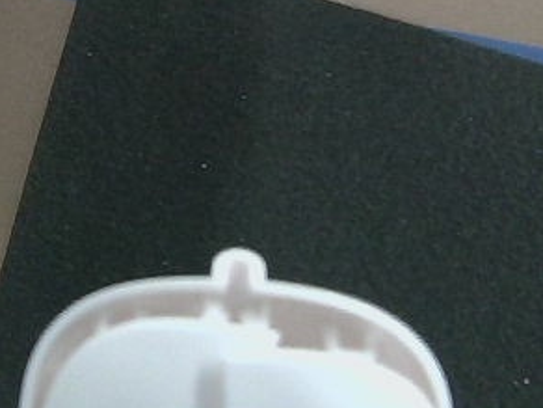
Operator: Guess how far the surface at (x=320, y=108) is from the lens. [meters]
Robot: 0.241 meters.
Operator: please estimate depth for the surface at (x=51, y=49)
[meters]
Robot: 0.224 meters.
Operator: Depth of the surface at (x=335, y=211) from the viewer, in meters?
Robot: 0.244 meters.
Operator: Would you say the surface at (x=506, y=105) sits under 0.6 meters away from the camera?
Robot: Yes.
